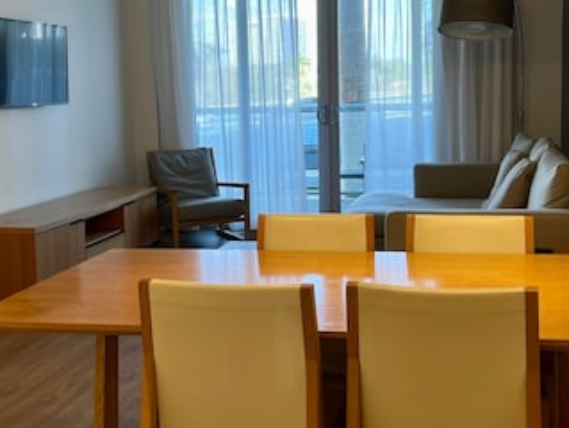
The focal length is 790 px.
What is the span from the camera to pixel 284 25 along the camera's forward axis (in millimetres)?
6463

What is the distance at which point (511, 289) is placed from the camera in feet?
5.29

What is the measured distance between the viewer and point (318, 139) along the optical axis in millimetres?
6664

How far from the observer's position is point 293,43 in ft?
21.3

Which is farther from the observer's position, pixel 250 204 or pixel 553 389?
pixel 250 204

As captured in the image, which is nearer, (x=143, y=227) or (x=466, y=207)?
(x=466, y=207)

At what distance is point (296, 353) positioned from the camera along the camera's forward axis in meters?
1.75

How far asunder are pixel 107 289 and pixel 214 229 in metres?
4.63

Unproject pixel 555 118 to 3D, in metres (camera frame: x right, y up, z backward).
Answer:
(2.14, 0.75, -6.19)

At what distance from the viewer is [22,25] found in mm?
5107

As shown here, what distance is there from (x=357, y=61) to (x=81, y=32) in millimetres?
2220

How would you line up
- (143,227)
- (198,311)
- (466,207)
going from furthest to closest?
(143,227)
(466,207)
(198,311)

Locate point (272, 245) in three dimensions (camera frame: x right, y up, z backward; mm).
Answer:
(-43, -105, -2719)

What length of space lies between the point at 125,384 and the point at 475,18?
3221 millimetres

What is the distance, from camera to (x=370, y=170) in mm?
6451

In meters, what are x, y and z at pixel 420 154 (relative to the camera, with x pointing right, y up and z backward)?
(1.09, 0.48, -6.35)

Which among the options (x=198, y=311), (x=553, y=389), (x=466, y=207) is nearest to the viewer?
(x=198, y=311)

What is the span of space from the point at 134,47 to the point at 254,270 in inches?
197

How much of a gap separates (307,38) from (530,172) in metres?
2.71

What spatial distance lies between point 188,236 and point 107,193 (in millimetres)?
844

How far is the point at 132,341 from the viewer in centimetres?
412

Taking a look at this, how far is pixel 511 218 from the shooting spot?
2591 millimetres

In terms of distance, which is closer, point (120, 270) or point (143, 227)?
point (120, 270)
